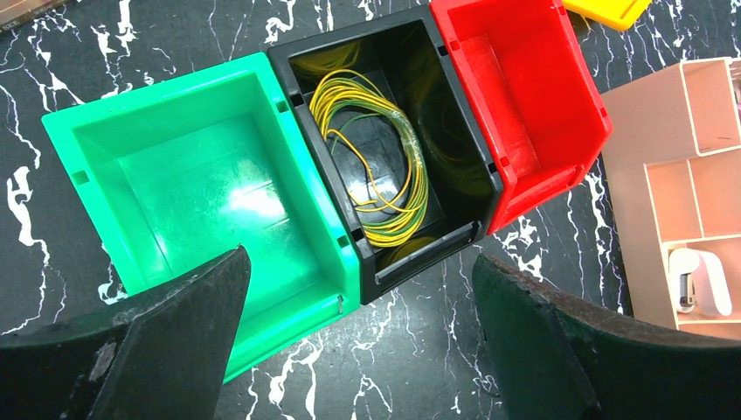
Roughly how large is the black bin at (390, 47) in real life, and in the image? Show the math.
True span ≈ 17.9 cm
Edge pixels: (349, 26), (439, 259)
Span in the image = √((439 - 349)² + (259 - 26)²) = 250 px
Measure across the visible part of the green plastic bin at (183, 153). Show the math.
True span ≈ 11.8 cm
Edge pixels: (112, 259), (313, 163)
Span in the image = √((313 - 112)² + (259 - 163)²) = 223 px
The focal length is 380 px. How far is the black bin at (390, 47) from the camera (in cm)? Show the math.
Depth = focal length × true span / span in the image = 380 × 17.9 / 250 = 27.2 cm
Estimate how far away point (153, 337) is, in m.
0.08
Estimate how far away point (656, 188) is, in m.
0.39
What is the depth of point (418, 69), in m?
0.29
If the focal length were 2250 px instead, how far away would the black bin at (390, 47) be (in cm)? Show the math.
Depth = focal length × true span / span in the image = 2250 × 17.9 / 250 = 161.1 cm
